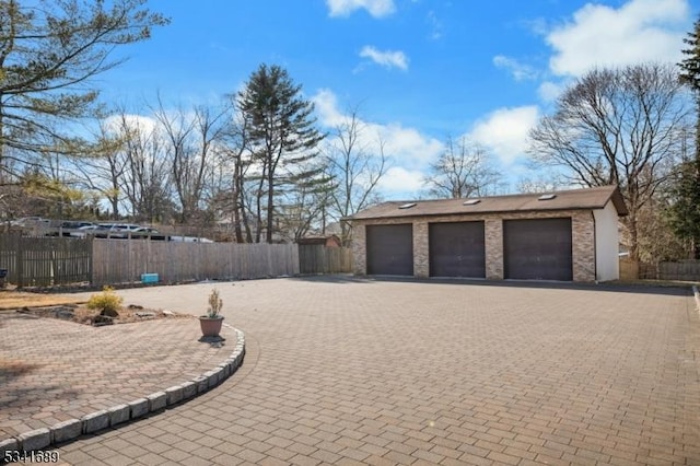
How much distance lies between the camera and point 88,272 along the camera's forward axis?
718 inches

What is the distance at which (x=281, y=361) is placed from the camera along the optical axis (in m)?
6.46

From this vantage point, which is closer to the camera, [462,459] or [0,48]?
[462,459]

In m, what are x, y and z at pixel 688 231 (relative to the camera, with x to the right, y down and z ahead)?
(12.86, -0.06, 18.48)

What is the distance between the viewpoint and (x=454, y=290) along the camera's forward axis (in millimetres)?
17188

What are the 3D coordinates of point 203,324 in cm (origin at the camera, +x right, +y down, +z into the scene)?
(-223, 139, 743)

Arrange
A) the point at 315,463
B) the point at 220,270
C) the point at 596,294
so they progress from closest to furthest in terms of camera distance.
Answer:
the point at 315,463 < the point at 596,294 < the point at 220,270

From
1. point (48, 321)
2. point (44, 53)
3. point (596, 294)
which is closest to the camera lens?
point (48, 321)

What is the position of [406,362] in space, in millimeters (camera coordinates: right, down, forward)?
(734, 1688, 6336)

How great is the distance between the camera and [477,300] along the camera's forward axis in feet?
46.1

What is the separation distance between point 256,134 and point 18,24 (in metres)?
21.5

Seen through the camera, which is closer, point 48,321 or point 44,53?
point 48,321

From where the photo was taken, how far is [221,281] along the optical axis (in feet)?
73.2

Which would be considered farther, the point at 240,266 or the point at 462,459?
the point at 240,266

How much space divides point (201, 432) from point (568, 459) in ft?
9.18

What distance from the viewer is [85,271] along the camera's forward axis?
18.2 meters

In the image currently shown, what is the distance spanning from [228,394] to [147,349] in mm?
2101

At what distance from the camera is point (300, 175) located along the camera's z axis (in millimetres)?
34406

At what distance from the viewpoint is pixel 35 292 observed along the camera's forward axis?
16078 mm

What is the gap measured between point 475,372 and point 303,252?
23.1 m

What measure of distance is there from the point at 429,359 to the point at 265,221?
31.9 m

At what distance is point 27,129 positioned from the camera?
1333 centimetres

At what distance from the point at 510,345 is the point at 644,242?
28.5 m
